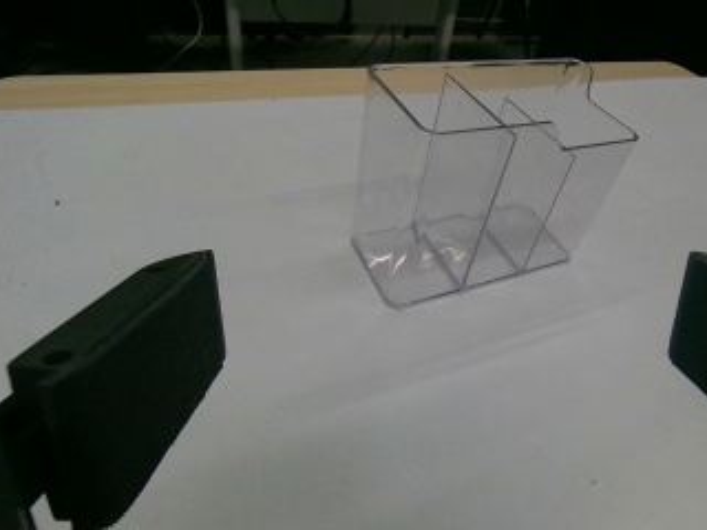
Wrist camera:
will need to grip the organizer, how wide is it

133 mm

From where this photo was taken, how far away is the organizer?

195 mm

